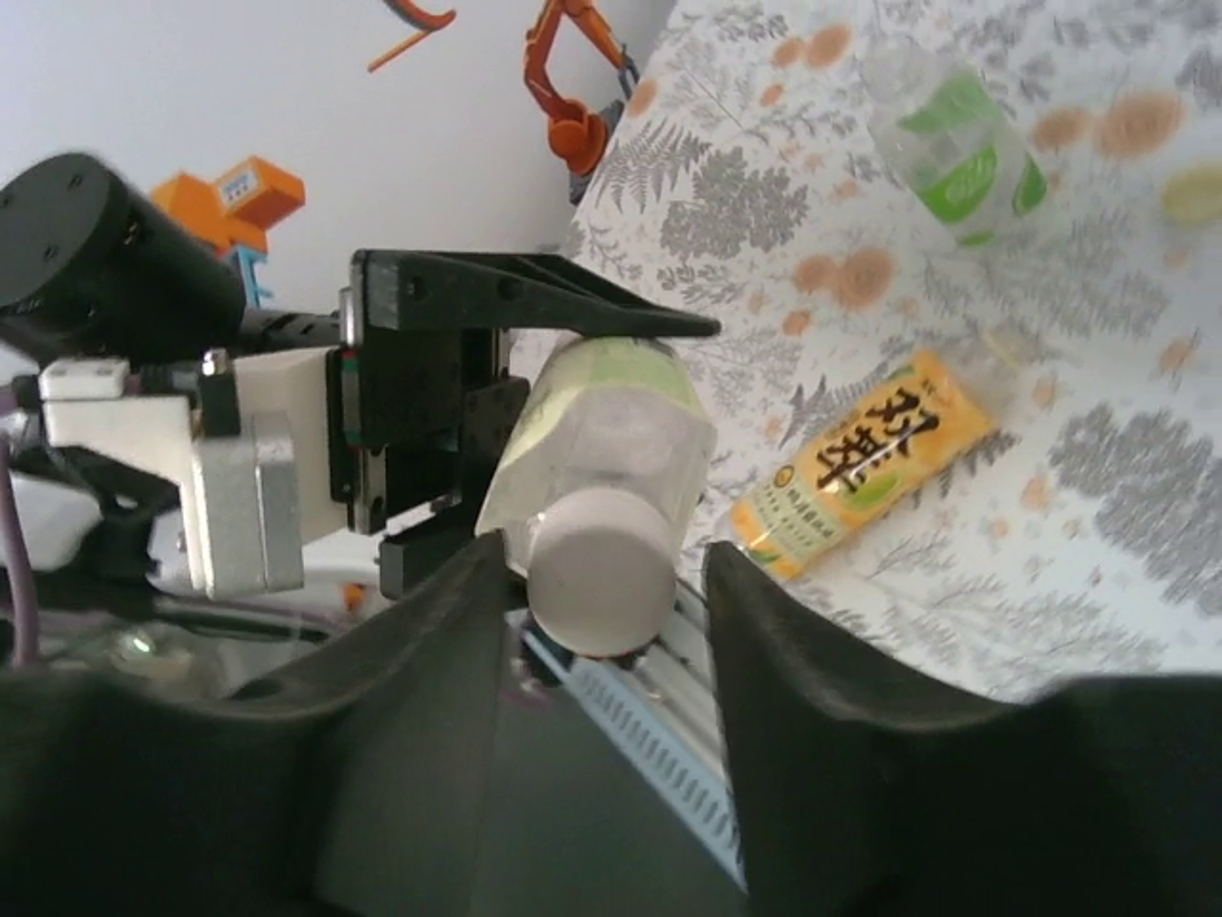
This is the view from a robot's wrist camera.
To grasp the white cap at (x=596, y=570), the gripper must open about 3 centimeters.
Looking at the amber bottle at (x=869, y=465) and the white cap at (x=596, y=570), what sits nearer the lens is the white cap.
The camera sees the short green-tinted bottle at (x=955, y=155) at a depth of 39 centimeters.
